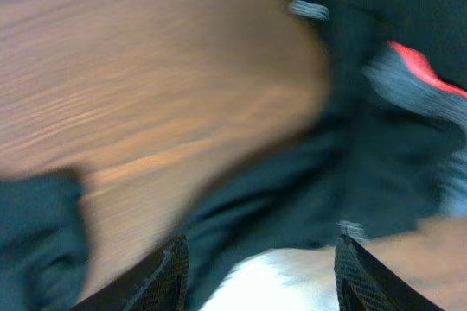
lateral correction for the black garment at x=36, y=238	left
